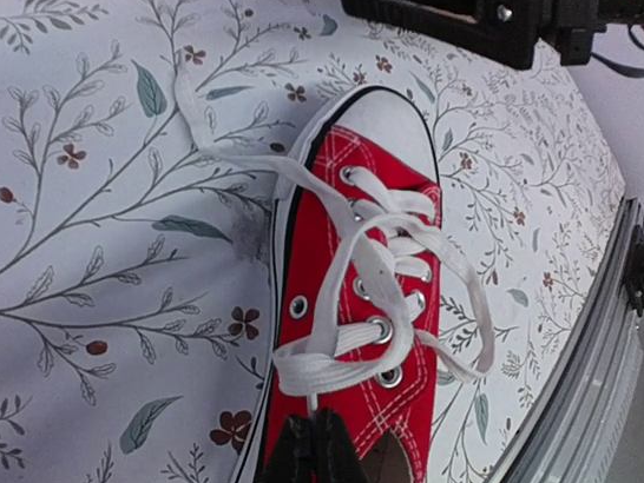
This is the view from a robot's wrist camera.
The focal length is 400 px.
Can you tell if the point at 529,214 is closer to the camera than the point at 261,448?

no

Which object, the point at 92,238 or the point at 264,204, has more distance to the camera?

point at 264,204

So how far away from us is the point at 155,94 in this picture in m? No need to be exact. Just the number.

0.17

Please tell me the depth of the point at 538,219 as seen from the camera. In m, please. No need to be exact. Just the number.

0.33

